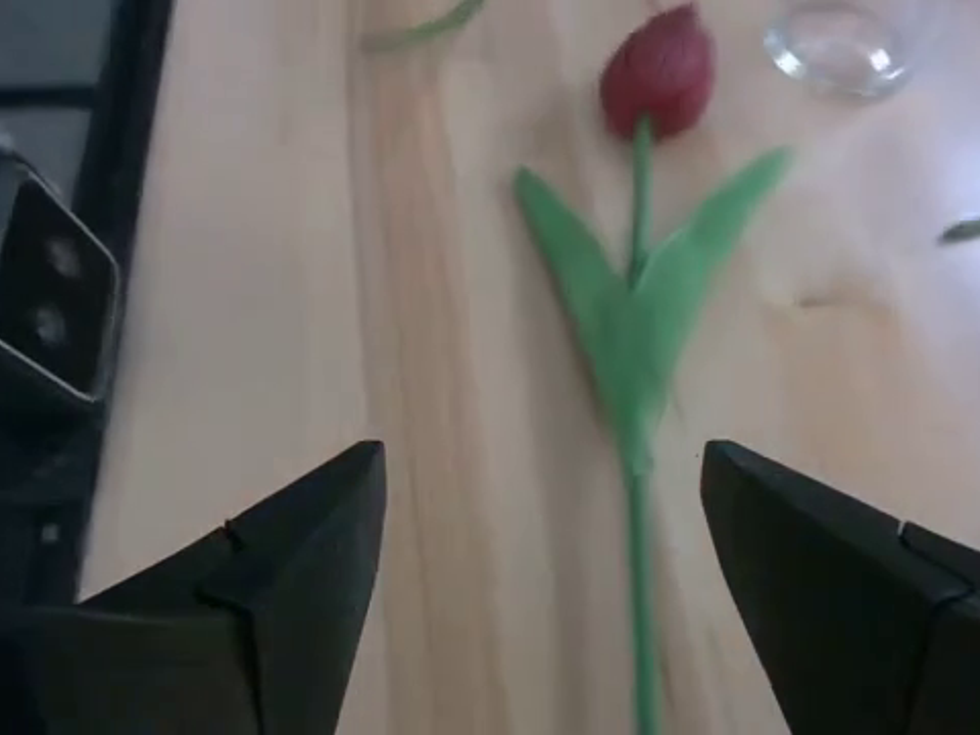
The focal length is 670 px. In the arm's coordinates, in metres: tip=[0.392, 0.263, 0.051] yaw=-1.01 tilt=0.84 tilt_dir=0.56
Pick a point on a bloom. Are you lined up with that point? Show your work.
Bloom: pixel (658, 74)
Spot straight below the gripper: (545, 548)
Gap right in the image: about 0.039 m
Gap up in the image: about 0.139 m
Image right, in the arm's axes = (cos(yaw), sin(yaw)) = (cos(-1.01), sin(-1.01)) = (0.532, -0.847)
Image up, in the arm's axes = (-sin(yaw), cos(yaw)) = (0.847, 0.532)
Move = gap right * image right + gap up * image up = 0.039 * (0.532, -0.847) + 0.139 * (0.847, 0.532) = (0.138, 0.041) m
Goal = tip + move = (0.392, 0.263) + (0.138, 0.041) = (0.530, 0.304) m
Distance to move = sqrt(0.138^2 + 0.041^2) = 0.144 m
Lined up (within 0.02 m)? 0.144 >= 0.02, so no
